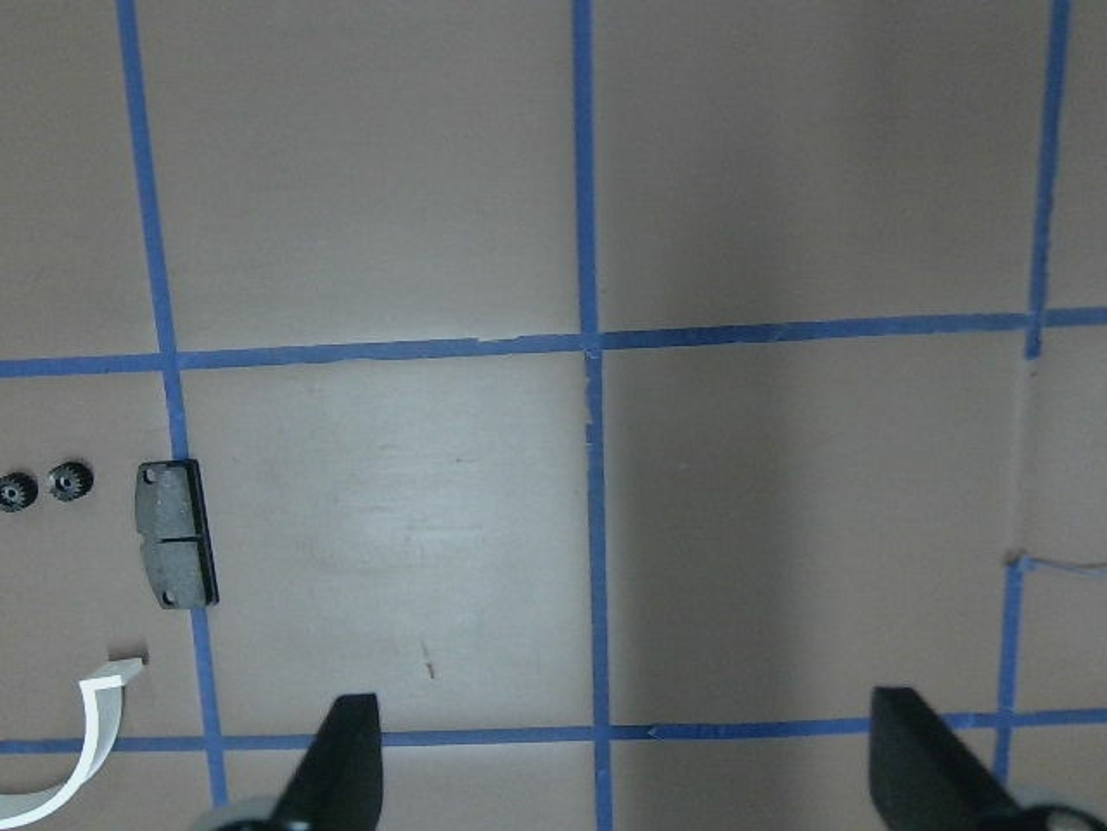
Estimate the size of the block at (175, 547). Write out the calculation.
Real span ≈ 8.8 cm
Edges: (161, 461), (186, 608)
Span in the image = √((186 − 161)² + (608 − 461)²) = 149 px
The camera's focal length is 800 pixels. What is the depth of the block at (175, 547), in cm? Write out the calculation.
Distance from the camera = focal length × real span ÷ span in the image = 800 × 8.8 ÷ 149 = 47.2 cm
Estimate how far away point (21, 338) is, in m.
0.456
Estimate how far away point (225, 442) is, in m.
0.463
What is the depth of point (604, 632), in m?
0.477
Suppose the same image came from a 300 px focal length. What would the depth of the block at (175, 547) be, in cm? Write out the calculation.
Distance from the camera = focal length × real span ÷ span in the image = 300 × 8.8 ÷ 149 = 17.7 cm
